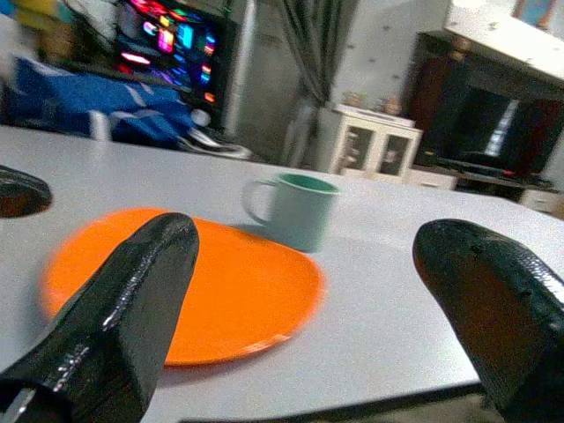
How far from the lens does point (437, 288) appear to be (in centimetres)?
9.4

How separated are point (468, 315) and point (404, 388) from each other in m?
0.203

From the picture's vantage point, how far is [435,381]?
0.265m

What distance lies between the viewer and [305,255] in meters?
0.429

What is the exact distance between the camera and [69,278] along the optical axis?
26.6 centimetres

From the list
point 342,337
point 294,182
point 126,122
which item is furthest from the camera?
point 126,122

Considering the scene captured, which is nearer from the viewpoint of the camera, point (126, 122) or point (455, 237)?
point (455, 237)

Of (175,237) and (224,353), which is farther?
(224,353)

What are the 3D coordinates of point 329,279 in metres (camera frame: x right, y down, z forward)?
(0.050, 0.077, 0.381)

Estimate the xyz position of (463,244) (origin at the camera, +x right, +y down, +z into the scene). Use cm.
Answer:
(4.2, 0.8, 8.2)

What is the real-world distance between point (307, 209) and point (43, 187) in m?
0.268

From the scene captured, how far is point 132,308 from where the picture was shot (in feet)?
0.206

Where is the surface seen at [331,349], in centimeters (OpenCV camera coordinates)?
(3.7, 10.8, 27.2)

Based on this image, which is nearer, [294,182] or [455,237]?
[455,237]

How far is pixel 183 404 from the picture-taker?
19.7 centimetres

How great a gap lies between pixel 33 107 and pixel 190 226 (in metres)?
0.846

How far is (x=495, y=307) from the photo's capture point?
0.072m

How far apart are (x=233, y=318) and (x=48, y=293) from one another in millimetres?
131

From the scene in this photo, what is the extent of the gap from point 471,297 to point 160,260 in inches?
2.71

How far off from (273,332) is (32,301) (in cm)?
17.0

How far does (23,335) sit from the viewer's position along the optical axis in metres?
0.217

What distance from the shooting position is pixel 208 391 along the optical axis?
0.209 metres

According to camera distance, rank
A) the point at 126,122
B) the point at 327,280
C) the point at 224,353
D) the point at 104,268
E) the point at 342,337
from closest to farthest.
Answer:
the point at 104,268
the point at 224,353
the point at 342,337
the point at 327,280
the point at 126,122
